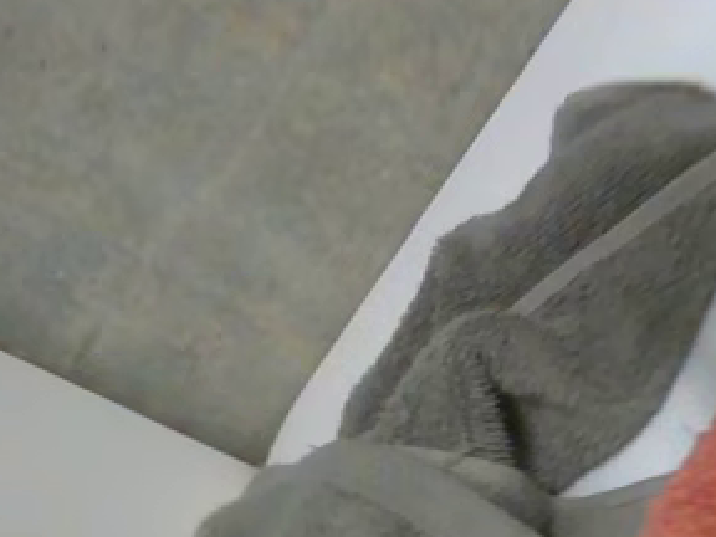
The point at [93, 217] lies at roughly 63.4cm from the camera.
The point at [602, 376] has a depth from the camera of 30.2cm.
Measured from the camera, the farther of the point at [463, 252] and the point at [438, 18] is the point at [438, 18].
